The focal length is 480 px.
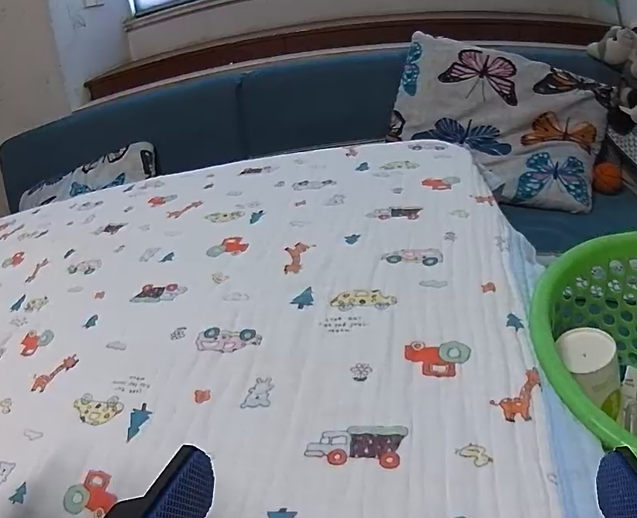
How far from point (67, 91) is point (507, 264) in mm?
1790

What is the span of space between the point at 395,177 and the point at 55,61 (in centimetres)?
160.7

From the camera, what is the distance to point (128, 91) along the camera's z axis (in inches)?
62.54

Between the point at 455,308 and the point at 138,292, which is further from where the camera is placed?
the point at 138,292

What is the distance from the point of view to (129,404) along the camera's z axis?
31.1 centimetres

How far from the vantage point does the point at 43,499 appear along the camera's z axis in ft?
0.81

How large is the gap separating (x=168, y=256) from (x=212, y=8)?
182.3cm

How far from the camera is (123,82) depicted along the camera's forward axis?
169.2cm

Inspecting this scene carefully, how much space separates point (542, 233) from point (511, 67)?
0.49m

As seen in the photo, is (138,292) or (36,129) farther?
(36,129)

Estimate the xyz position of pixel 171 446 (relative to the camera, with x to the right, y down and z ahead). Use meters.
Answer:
(-0.096, 0.112, 0.273)

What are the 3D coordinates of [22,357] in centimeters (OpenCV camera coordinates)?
(-28.8, 8.1, 38.8)

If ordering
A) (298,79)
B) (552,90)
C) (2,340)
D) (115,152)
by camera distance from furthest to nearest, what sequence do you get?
(115,152) > (298,79) > (552,90) > (2,340)

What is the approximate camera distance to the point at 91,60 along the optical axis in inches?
67.66

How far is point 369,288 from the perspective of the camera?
378 mm

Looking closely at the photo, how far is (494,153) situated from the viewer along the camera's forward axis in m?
1.14

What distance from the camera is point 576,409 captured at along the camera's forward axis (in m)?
0.24

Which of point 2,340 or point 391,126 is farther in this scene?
point 391,126

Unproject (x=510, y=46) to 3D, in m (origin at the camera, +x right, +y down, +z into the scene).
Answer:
(0.565, -0.686, 1.308)

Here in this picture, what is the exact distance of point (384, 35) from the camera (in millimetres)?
1503

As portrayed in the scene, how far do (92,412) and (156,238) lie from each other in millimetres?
260

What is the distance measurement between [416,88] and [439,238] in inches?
36.01

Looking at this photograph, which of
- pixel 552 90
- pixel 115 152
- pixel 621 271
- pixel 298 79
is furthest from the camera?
pixel 115 152
